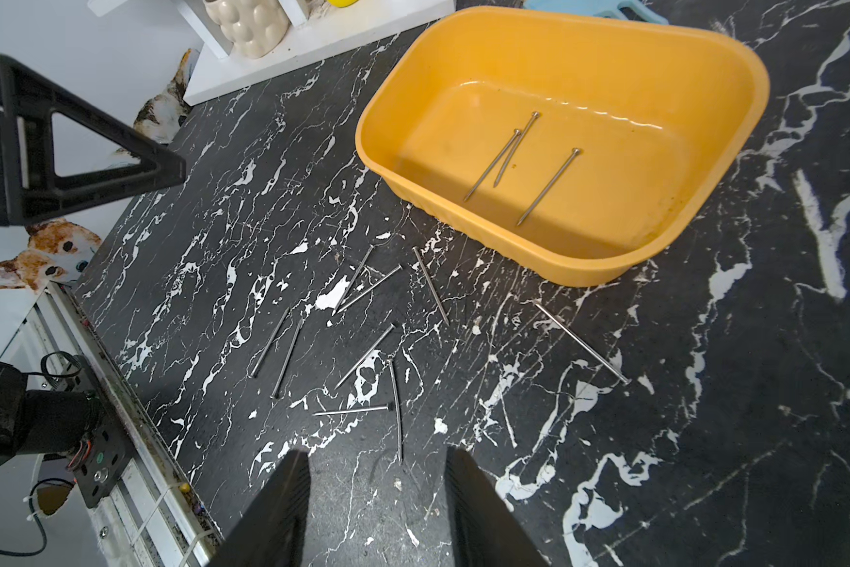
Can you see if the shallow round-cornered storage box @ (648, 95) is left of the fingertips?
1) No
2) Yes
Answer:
1
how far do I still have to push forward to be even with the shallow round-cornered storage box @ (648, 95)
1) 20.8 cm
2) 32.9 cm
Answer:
1
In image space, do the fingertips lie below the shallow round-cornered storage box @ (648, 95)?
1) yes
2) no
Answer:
1
